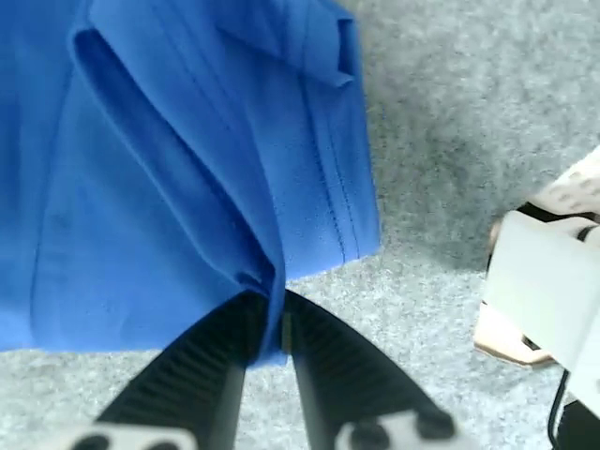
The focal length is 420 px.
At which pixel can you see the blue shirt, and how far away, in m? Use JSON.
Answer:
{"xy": [188, 159], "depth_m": 0.127}

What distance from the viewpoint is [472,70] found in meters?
0.16

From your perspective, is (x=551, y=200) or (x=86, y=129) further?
(x=551, y=200)

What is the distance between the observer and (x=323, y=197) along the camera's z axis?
0.484 ft

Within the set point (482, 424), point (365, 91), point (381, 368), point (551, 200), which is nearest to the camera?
point (381, 368)

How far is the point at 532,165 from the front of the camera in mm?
172

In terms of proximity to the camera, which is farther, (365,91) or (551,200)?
(551,200)

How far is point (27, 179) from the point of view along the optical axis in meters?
0.13

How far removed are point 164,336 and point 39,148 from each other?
2.82 inches

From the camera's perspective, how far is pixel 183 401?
0.278 feet

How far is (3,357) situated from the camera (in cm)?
15.6

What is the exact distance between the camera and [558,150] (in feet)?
0.57

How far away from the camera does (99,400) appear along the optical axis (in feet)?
0.57

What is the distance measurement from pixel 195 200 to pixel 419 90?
0.09m

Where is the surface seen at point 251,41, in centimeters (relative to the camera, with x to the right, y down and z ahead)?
(-1.4, -5.5, 12.7)

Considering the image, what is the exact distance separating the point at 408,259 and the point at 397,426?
0.367ft

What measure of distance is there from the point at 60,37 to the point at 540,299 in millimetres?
168

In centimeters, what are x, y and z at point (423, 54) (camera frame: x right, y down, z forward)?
(4.5, -6.2, 15.4)
